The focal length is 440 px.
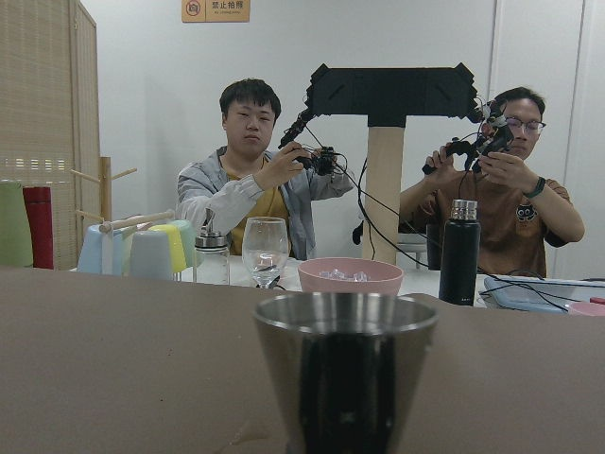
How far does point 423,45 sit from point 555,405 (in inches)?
92.01

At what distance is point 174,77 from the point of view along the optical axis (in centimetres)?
252.4

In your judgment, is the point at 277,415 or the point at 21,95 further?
the point at 21,95

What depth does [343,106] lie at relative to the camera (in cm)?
117.3

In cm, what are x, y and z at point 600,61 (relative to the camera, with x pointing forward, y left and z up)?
(222.3, -151.6, 85.9)

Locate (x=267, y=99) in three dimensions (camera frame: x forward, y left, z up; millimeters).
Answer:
(1336, 106, 394)

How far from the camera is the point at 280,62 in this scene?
2447 mm

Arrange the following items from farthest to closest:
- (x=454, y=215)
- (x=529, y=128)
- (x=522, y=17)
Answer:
(x=522, y=17)
(x=529, y=128)
(x=454, y=215)

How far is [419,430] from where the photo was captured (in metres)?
0.306

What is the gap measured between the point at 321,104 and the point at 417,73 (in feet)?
0.841

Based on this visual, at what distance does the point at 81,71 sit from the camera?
188.3 centimetres

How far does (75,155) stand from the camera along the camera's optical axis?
6.031 ft

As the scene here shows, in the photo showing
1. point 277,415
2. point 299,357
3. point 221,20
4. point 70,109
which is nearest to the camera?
point 299,357

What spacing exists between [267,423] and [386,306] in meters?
0.118

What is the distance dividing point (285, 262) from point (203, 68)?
6.845ft

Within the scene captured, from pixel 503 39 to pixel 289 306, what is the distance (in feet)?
8.112

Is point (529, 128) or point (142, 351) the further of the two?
point (529, 128)

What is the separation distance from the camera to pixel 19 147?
1.577 metres

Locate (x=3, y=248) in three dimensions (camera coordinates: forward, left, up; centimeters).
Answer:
(76.6, 52.4, -3.3)

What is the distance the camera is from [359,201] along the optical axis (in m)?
1.248

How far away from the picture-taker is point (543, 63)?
2268 mm

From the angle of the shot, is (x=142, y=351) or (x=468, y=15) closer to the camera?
(x=142, y=351)

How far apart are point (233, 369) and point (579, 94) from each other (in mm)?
2529
